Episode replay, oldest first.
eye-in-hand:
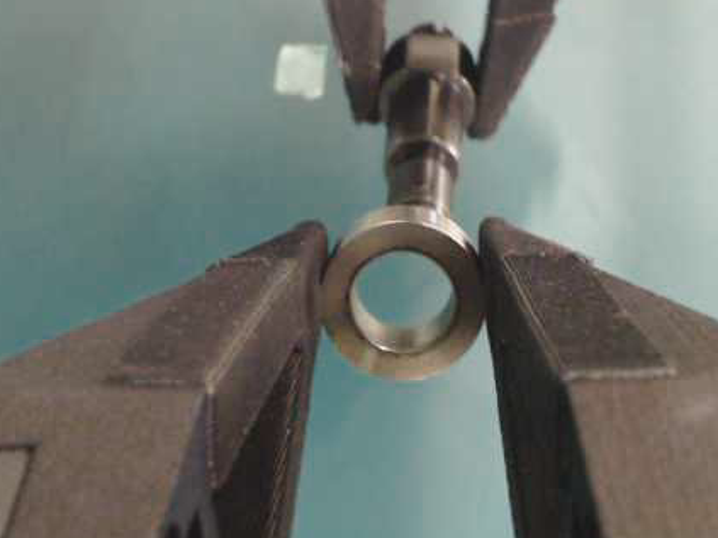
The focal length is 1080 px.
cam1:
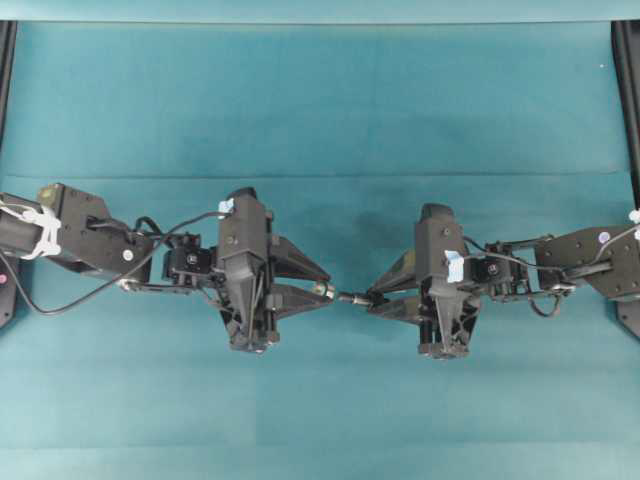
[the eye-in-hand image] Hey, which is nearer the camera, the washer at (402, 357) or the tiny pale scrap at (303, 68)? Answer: the washer
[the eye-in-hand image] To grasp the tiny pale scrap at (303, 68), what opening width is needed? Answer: 11mm
